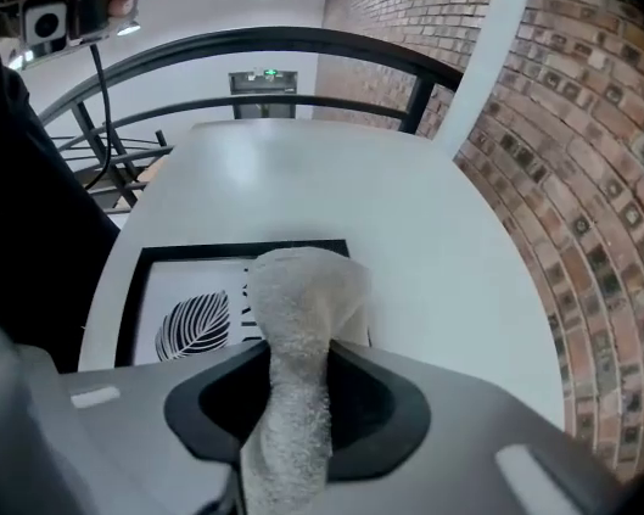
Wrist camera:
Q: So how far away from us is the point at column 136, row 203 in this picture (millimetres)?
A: ~174 millimetres.
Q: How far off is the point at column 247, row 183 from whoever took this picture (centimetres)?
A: ~21.4 centimetres.
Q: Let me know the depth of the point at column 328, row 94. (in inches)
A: ~93.6 inches.
